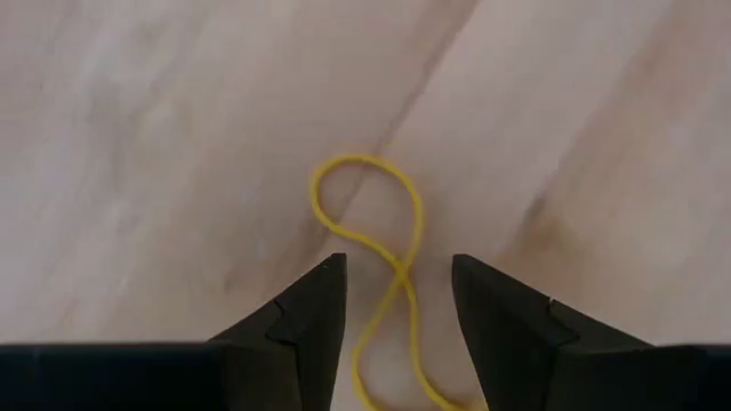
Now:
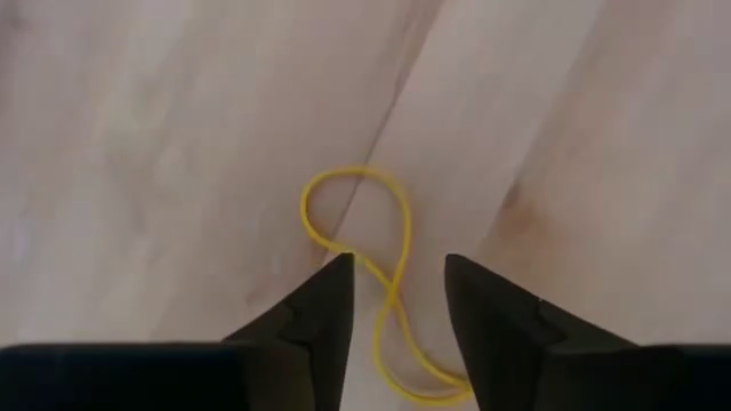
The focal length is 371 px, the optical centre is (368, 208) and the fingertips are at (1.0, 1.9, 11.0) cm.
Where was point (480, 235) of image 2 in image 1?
[498, 244]
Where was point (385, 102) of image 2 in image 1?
[410, 86]
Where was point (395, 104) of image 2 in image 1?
[421, 92]
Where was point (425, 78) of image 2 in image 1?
[457, 66]
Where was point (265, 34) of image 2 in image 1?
out of view
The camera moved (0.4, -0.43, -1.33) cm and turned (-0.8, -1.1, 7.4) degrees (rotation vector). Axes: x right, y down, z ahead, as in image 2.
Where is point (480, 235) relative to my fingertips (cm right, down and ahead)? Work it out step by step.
Match in image 1: (498, 244)
Lens distortion: small
Without the rotation = (498, 244) rotated by (0.8, 1.1, -7.4) degrees = (509, 221)
Parallax in x = 509 - 480 = 29 px
Pixels from centre = 509 - 368 = 141 px
Depth = (focal length * move right - pixels from centre * move ahead) / parallax = (371 * 0.4 - 141 * (-1.33)) / 29 = (148.4 - (-187.53)) / 29 = 335.93 / 29 = 11.6 cm
Right of the camera = (x - centre x) * depth / focal length = (480 - 368) * 11.6 / 371 = 3.5 cm
Down from the camera = (y - centre y) * depth / focal length = (235 - 208) * 11.6 / 371 = 0.8 cm
Offset = (right, down, depth) - fingertips = (3.5, 0.8, 11.6) - (1.0, 1.9, 11.0) = (2.5, -1.1, 0.6) cm
If I closed now, would that point be between the fingertips? maybe
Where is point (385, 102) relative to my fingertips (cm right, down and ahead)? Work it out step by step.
Match in image 1: (410, 86)
Lens distortion: small
Without the rotation = (410, 86) rotated by (0.8, 1.1, -7.4) degrees = (401, 75)
Parallax in y = 75 - 102 = -27 px
Pixels from centre = 75 - 208 = -133 px
Depth = (focal length * move down - pixels from centre * move ahead) / parallax = (371 * (-0.43) - (-133) * (-1.33)) / (-27) = (-159.53 - 176.89) / (-27) = -336.42 / (-27) = 12.5 cm
Right of the camera = (x - centre x) * depth / focal length = (385 - 368) * 12.5 / 371 = 0.6 cm
Down from the camera = (y - centre y) * depth / focal length = (102 - 208) * 12.5 / 371 = -3.6 cm
Offset = (right, down, depth) - fingertips = (0.6, -3.6, 12.5) - (1.0, 1.9, 11.0) = (-0.4, -5.5, 1.5) cm
If I closed now, would that point be between the fingertips? no
